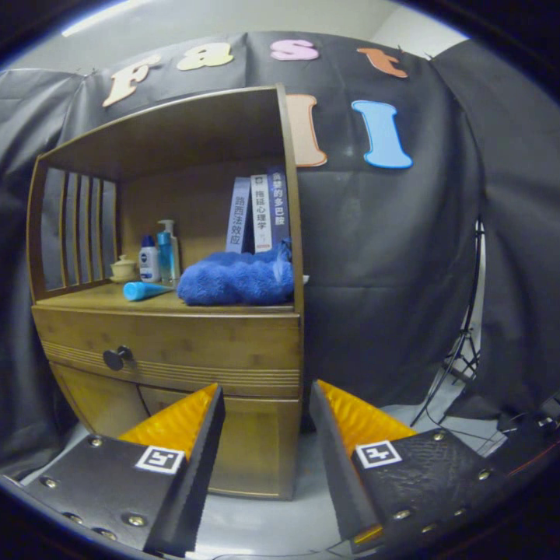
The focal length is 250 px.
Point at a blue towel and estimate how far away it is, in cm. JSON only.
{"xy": [231, 278], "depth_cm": 32.7}
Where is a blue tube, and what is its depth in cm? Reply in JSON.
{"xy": [138, 290], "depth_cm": 39.0}
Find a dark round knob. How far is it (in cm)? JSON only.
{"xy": [117, 356], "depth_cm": 32.4}
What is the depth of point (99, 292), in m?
0.51
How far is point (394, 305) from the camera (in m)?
0.73
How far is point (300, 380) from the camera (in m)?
0.35
